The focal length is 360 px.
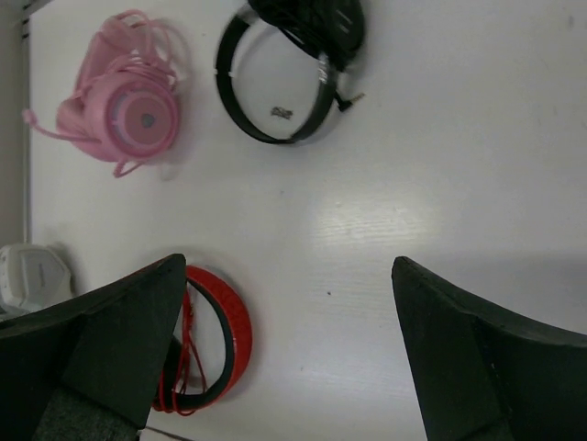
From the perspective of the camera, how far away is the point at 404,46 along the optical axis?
334 millimetres

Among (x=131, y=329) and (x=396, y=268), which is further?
(x=396, y=268)

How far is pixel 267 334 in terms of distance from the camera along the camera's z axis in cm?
39.8

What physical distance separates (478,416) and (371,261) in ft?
0.88

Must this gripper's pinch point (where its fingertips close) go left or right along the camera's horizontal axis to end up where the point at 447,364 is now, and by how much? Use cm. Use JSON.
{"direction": "right", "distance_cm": 4.4}

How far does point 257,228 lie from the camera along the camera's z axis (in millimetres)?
408

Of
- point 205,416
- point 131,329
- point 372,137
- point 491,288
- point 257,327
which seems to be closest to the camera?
point 131,329

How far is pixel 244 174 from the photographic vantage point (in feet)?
1.38

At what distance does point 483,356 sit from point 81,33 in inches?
29.10

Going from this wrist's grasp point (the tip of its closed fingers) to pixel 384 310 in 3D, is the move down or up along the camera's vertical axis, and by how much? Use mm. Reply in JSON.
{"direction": "down", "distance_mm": 67}

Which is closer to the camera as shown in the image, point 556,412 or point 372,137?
point 556,412

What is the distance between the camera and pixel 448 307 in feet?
0.30

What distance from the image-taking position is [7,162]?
0.70 m

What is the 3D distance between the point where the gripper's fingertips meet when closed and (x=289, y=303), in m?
0.25

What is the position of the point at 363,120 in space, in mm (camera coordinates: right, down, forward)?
(60, -94, 351)

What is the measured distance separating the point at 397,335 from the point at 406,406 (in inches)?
2.49

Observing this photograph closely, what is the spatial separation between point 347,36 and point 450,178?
0.525ft

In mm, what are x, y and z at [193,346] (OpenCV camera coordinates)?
(-134, 160, 447)

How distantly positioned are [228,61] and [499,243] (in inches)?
13.26

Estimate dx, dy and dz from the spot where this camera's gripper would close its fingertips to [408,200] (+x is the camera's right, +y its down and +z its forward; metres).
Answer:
(0.103, -0.035, 0.179)

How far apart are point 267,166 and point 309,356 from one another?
209mm

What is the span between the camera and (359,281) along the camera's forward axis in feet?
1.15

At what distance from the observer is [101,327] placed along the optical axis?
0.287 feet

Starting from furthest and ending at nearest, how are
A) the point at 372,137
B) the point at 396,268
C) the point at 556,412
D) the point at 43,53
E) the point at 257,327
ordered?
the point at 43,53, the point at 257,327, the point at 372,137, the point at 396,268, the point at 556,412

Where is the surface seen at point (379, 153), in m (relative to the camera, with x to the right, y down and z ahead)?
(0.074, -0.061, 0.343)

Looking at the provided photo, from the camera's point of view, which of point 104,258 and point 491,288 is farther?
point 104,258

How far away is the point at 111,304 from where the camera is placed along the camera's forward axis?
9.2cm
